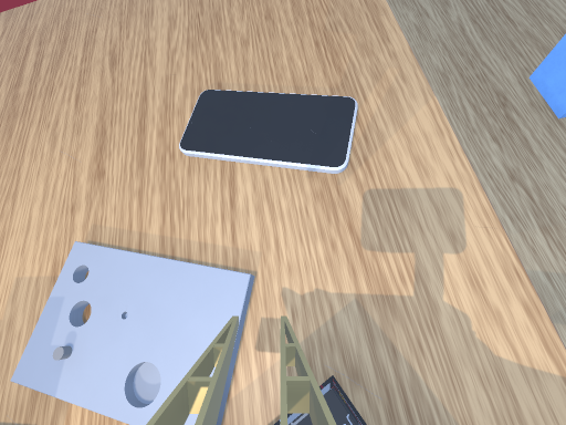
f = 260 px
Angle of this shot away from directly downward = 23 deg
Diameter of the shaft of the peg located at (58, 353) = 0.8 cm
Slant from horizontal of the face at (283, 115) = 0 deg
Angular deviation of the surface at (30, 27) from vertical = 90 deg
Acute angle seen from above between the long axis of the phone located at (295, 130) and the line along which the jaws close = 14 deg
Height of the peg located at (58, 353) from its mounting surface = 0.6 cm
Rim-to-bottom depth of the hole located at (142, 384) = 0.8 cm
